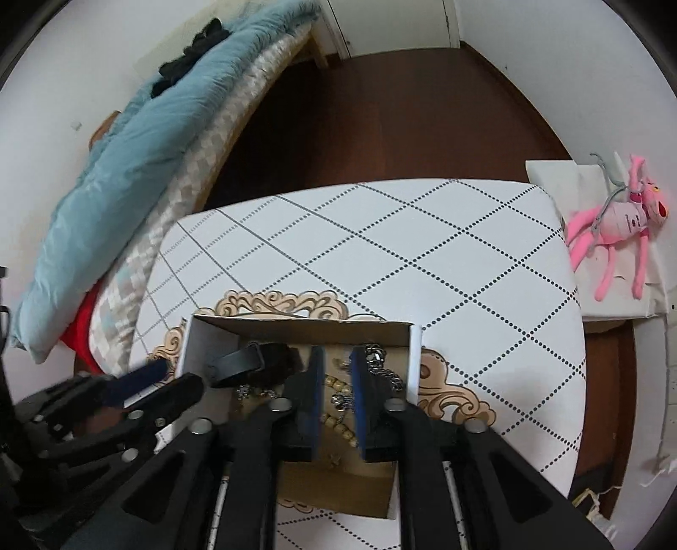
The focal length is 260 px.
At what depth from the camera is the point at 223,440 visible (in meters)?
0.063

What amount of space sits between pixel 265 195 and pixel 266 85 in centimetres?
44.1

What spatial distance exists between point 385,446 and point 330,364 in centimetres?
14.8

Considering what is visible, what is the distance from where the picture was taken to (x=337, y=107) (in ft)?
3.554

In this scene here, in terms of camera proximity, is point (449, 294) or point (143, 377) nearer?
point (143, 377)

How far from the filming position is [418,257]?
22.2 cm

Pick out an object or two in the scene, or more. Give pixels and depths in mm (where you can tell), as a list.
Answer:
- wooden bead bracelet (334,419)
- open cardboard box (415,364): 128 mm
- pink plush toy (622,224)
- black wristband (253,359): 182 mm
- silver chain (381,364)

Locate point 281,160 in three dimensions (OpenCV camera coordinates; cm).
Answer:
(-24.0, -55.2, 102.2)

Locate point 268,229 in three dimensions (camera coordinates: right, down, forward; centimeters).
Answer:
(-7.9, -6.7, 28.9)

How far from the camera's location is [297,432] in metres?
0.069

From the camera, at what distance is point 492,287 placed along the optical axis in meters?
0.192

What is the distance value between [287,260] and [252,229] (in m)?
0.074

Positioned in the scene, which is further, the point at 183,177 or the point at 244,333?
the point at 183,177

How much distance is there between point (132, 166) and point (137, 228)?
11.8cm

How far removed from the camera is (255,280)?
267 mm

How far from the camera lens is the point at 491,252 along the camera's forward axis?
20.2 cm

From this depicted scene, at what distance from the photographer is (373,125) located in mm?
948

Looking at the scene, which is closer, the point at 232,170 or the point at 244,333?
the point at 244,333
